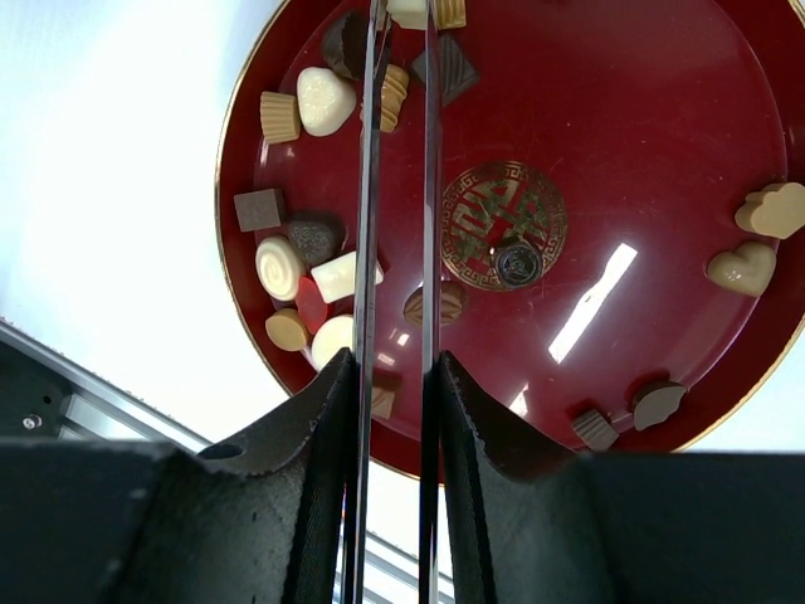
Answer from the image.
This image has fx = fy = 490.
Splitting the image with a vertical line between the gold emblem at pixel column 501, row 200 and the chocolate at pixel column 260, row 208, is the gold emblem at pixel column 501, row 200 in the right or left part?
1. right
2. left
1
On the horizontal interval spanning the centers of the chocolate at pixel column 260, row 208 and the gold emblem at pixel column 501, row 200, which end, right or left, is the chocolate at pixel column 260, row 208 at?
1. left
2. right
1
